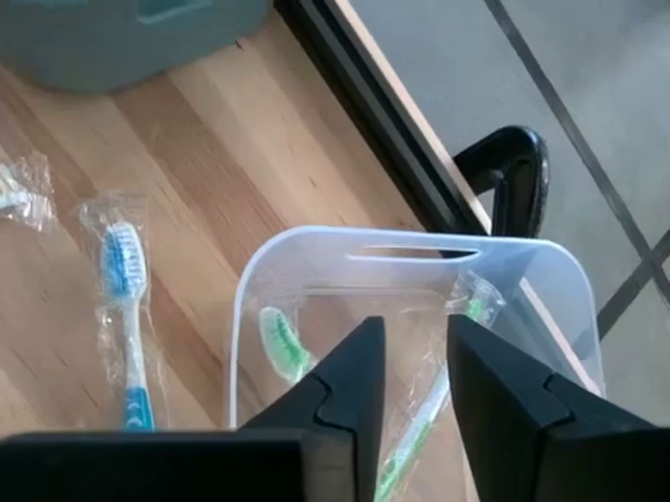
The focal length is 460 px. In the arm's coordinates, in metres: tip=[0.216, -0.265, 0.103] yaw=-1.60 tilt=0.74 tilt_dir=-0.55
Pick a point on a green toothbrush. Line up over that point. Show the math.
Green toothbrush: pixel (283, 342)
Where the gripper would land: (302, 350)
Error right in the picture ≈ -0.012 m
Error up in the picture ≈ 0.003 m
Picture right, in the arm's axes = (cos(yaw), sin(yaw)) = (cos(-1.60), sin(-1.60)) = (-0.029, -1.000)
Picture up, in the arm's axes = (-sin(yaw), cos(yaw)) = (1.000, -0.029)
Move = error right · picture right + error up · picture up = -0.012 · (-0.029, -1.000) + 0.003 · (1.000, -0.029) = (0.003, 0.012) m
Goal = tip + move = (0.216, -0.265) + (0.003, 0.012) = (0.219, -0.253) m
Length of the move = √(0.003² + 0.012²) = 0.012 m
Lined up before the move (within 0.02 m)? 0.012 < 0.02, so yes
